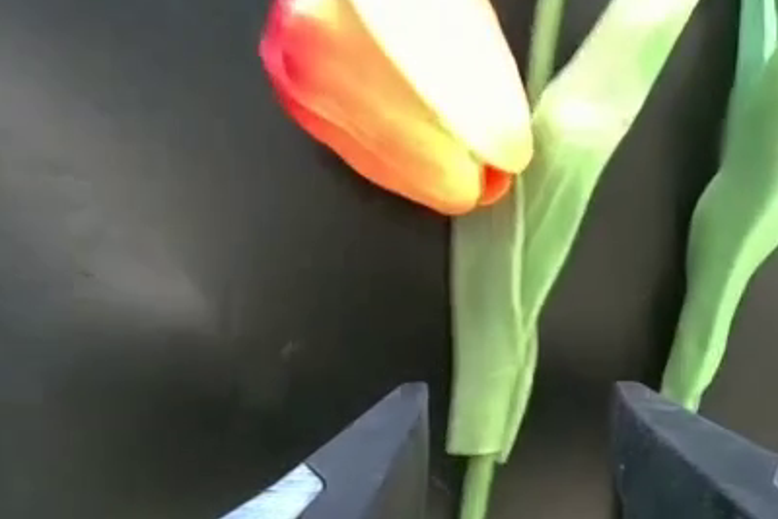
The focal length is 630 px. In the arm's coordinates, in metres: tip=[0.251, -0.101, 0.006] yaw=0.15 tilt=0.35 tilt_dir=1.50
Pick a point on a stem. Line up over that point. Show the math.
Stem: pixel (481, 469)
Spot straight below the gripper: (523, 399)
Error right in the image ~ -0.007 m
Error up in the image ~ -0.015 m
Image right, in the arm's axes = (cos(yaw), sin(yaw)) = (cos(0.15), sin(0.15)) = (0.989, 0.149)
Image up, in the arm's axes = (-sin(yaw), cos(yaw)) = (-0.149, 0.989)
Move = error right * image right + error up * image up = -0.007 * (0.989, 0.149) + (-0.015) * (-0.149, 0.989) = (-0.005, -0.016) m
Target = tip + move = (0.251, -0.101) + (-0.005, -0.016) = (0.246, -0.117) m
Length of the move = sqrt((-0.005)**2 + (-0.016)**2) = 0.017 m
Lined up before the move (within 0.02 m)? 0.017 < 0.02, so yes
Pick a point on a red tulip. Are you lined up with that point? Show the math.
Red tulip: pixel (389, 63)
Spot straight below the gripper: (523, 399)
Error right in the image ~ -0.024 m
Error up in the image ~ 0.055 m
Image right, in the arm's axes = (cos(yaw), sin(yaw)) = (cos(0.15), sin(0.15)) = (0.989, 0.149)
Image up, in the arm's axes = (-sin(yaw), cos(yaw)) = (-0.149, 0.989)
Move = error right * image right + error up * image up = -0.024 * (0.989, 0.149) + 0.055 * (-0.149, 0.989) = (-0.032, 0.051) m
Target = tip + move = (0.251, -0.101) + (-0.032, 0.051) = (0.219, -0.050) m
Length of the move = sqrt((-0.032)**2 + 0.051**2) = 0.060 m
Lined up (within 0.02 m)? 0.060 >= 0.02, so no
